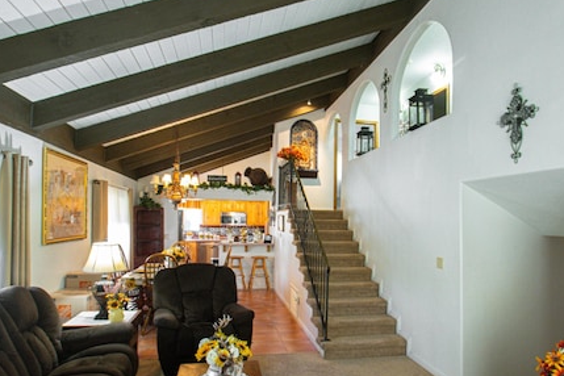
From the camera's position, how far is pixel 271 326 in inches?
210

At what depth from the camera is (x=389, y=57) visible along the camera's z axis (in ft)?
16.2

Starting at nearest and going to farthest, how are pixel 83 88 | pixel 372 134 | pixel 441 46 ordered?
pixel 83 88, pixel 441 46, pixel 372 134

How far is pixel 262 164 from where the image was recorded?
1305cm

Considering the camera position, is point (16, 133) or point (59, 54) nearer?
point (59, 54)

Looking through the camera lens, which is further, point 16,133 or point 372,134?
point 372,134

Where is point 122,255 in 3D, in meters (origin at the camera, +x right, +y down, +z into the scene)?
(-1.58, 0.68, 3.71)

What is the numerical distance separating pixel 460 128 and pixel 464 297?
152cm

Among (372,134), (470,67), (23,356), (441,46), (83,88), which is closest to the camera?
(23,356)

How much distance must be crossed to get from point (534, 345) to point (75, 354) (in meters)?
4.02

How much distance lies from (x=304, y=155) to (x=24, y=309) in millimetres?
5202

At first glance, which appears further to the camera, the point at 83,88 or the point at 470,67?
the point at 83,88

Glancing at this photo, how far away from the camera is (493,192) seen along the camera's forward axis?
10.4ft

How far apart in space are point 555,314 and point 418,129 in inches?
87.5

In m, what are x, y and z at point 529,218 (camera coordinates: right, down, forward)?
(2.19, 0.28, 3.26)

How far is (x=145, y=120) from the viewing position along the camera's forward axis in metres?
5.19

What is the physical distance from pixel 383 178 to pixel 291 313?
2677 mm

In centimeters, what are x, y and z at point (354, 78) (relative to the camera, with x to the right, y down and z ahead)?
(124, -186, 639)

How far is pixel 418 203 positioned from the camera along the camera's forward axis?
4055 millimetres

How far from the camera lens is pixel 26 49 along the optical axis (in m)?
2.69

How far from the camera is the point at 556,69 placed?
2.35 m

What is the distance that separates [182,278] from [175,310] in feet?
1.22

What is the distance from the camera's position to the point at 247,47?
4.11m
